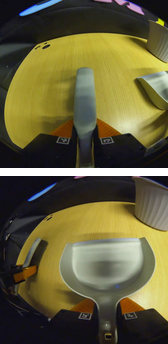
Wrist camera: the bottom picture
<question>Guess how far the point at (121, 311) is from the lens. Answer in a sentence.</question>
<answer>The range from the camera to the point at (121, 311) is 0.066 meters.</answer>
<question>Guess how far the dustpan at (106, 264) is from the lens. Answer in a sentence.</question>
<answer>The range from the camera to the dustpan at (106, 264) is 0.164 meters.</answer>
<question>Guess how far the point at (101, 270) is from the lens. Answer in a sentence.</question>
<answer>The range from the camera to the point at (101, 270) is 0.165 meters.</answer>
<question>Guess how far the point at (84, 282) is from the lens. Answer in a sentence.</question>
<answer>The range from the camera to the point at (84, 282) is 0.167 meters.</answer>
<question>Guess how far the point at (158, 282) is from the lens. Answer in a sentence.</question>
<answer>The range from the camera to the point at (158, 282) is 0.111 meters.</answer>
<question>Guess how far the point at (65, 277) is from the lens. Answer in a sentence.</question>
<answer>The range from the camera to the point at (65, 277) is 0.150 meters.</answer>
